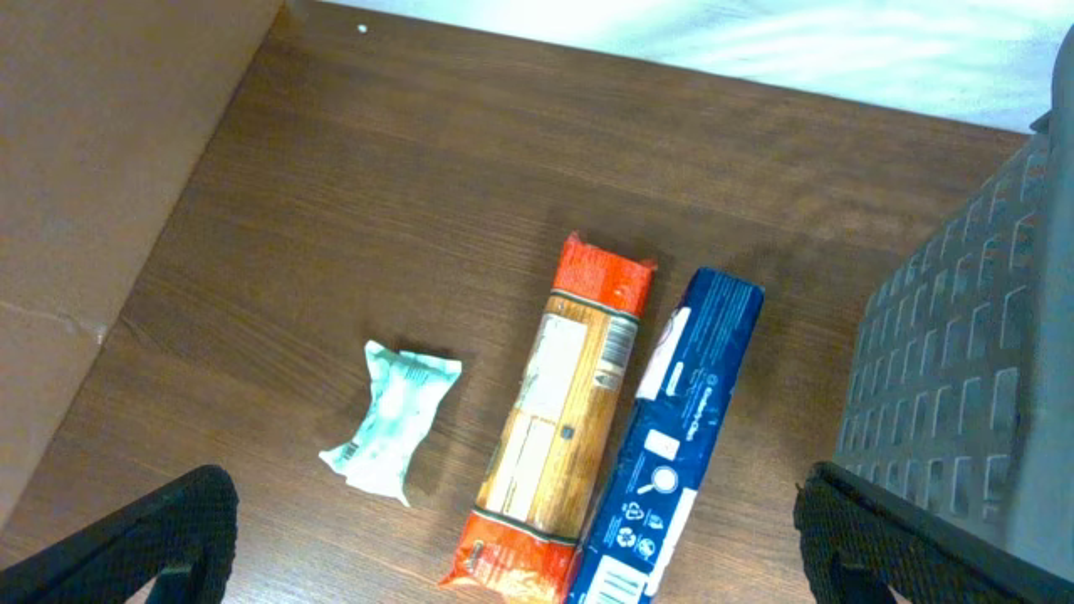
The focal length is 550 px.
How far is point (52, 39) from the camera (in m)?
0.417
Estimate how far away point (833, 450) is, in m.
0.425
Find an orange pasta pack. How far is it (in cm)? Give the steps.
Position in the image: (524, 522)
Edges: (513, 411), (604, 444)
Apparent size = √((604 - 513)² + (444 - 411)²) = 97 px
Actual size ≈ 7.6 cm
Distance = focal length × actual size / apparent size = 550 × 7.6 / 97 = 43.1 cm
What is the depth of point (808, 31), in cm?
46.3
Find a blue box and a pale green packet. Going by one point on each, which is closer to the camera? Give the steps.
Blue box: at (692, 371), depth ≈ 39.0 cm
Pale green packet: at (411, 378), depth ≈ 45.0 cm
Comparison: 39.0 < 45.0
Closer: blue box
